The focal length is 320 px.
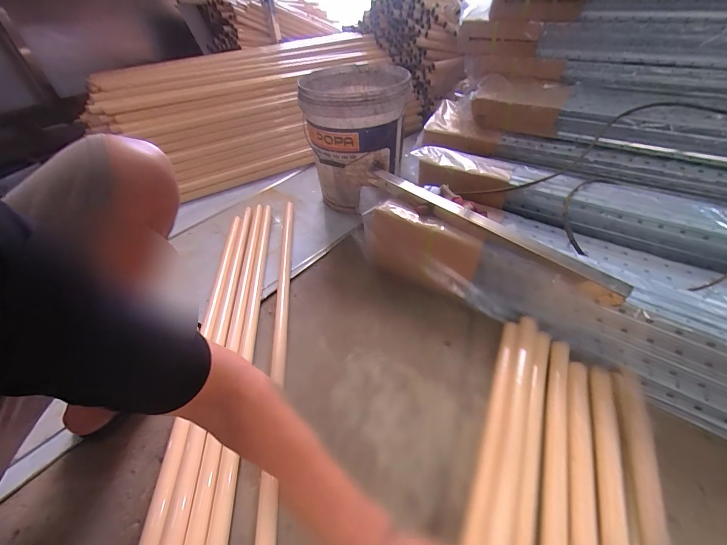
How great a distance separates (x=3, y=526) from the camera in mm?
462

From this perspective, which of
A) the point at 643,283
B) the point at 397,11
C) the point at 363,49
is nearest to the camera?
the point at 643,283

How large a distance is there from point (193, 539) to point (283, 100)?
126.7 centimetres

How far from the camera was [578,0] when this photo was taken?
863mm

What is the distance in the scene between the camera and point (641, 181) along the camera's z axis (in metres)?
0.84

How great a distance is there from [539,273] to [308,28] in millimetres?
1899

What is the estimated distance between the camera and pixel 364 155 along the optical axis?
2.788ft

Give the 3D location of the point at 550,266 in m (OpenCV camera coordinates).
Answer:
(0.319, -0.010, 0.550)

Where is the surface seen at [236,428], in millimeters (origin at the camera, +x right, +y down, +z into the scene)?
(-121, 149, 306)

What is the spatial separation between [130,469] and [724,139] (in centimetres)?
135.7

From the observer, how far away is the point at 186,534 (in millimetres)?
440

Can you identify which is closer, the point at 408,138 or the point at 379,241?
the point at 379,241

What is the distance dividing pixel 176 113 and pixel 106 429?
3.426 feet

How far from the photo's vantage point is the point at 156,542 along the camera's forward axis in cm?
43.4

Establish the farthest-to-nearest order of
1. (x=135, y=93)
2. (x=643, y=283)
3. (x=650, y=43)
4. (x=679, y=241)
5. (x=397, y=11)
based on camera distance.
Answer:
(x=397, y=11) > (x=135, y=93) > (x=650, y=43) > (x=679, y=241) > (x=643, y=283)

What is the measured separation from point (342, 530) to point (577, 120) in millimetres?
1054

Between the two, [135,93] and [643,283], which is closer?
[643,283]

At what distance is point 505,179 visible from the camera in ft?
2.63

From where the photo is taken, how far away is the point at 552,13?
34.73 inches

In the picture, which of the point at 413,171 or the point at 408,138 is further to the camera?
the point at 408,138

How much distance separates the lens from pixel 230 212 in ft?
3.27

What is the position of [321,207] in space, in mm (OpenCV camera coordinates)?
(-135, -211, 1042)

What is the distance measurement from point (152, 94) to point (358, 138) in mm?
869
